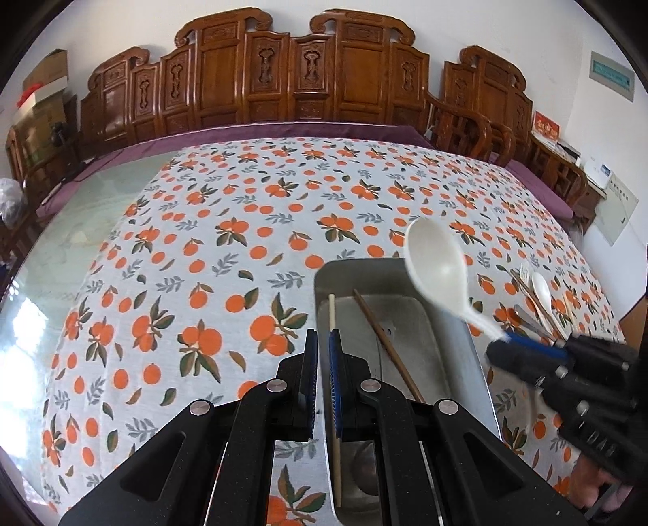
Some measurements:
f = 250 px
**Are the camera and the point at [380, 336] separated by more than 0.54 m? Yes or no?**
No.

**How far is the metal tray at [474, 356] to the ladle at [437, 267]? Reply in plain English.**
It's about 0.08 m.

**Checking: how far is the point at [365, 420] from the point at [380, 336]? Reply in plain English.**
That's roughly 0.16 m.

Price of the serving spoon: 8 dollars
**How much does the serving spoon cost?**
8 dollars

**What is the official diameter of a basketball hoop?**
18 inches (about 46 cm)

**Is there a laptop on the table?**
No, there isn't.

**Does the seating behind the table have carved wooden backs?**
Yes, the wooden backs have carved decoration.

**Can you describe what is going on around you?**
You are at a table covered with a patterned cloth, with a metal tray and several utensils on it. A gripper on the right is holding a white spoon by its handle. Carved wooden seating with purple cushions runs behind the table.

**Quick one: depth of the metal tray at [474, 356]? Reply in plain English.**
Approximately 0.16 m.

